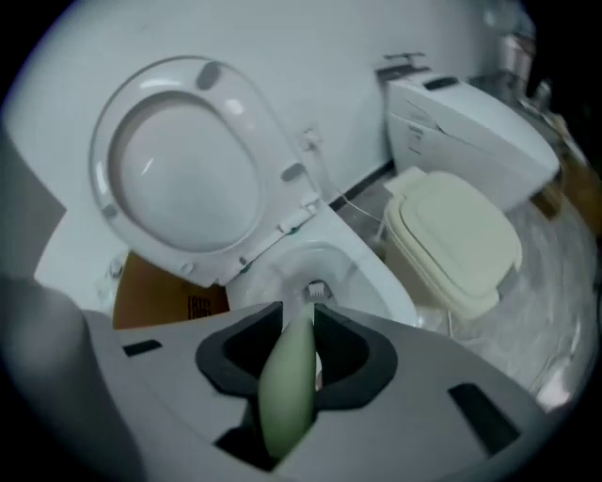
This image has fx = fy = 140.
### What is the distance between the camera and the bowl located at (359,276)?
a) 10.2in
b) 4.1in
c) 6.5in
a)

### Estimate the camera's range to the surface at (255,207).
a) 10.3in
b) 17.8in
a)

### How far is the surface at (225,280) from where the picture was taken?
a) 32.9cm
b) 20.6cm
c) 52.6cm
a)

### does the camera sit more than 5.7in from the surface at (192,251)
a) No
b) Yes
b)

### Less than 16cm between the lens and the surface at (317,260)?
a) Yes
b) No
b)

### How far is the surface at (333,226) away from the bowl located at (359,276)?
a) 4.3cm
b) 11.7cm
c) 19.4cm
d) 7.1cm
b)

